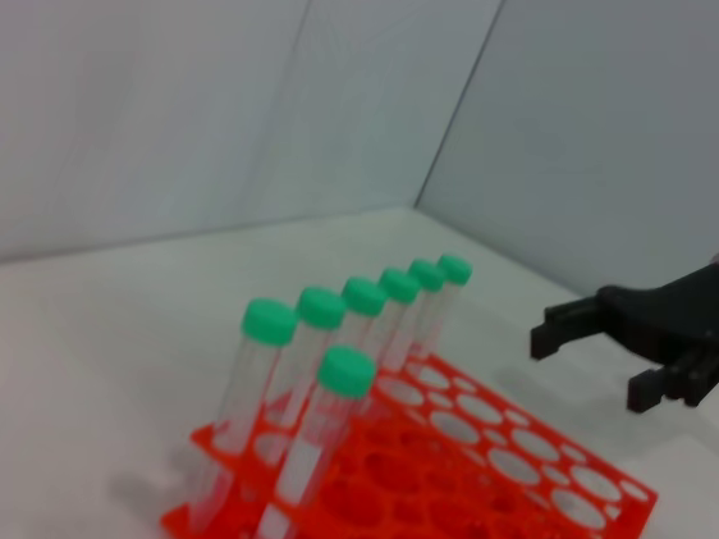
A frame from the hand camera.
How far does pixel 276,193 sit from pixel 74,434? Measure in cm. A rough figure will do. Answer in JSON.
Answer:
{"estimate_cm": 39}
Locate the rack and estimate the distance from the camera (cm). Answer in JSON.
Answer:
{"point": [463, 494], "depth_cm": 35}
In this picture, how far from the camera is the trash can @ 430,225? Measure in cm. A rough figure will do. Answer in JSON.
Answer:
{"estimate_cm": null}
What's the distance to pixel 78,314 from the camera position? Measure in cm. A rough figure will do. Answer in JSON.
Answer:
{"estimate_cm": 47}
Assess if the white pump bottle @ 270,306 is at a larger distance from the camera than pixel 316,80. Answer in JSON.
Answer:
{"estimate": null}
